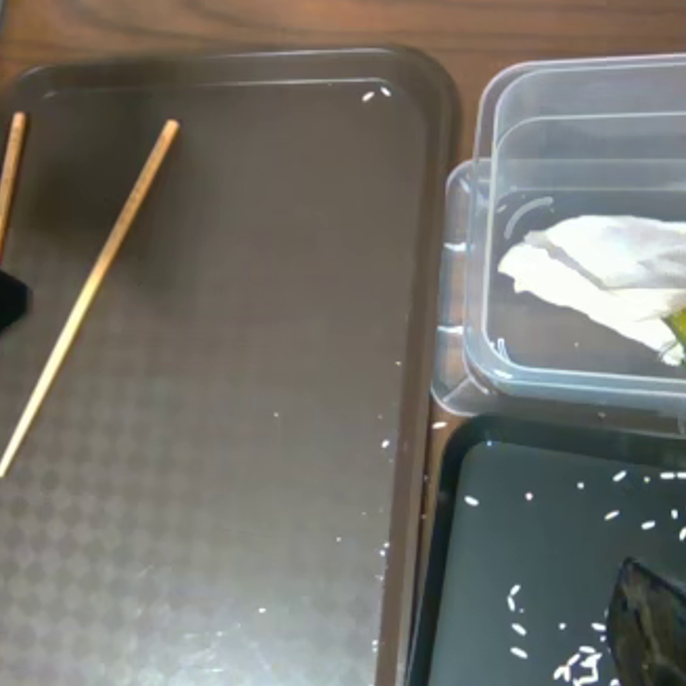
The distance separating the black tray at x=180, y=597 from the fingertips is 290 mm.
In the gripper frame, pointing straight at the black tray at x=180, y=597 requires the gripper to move down.
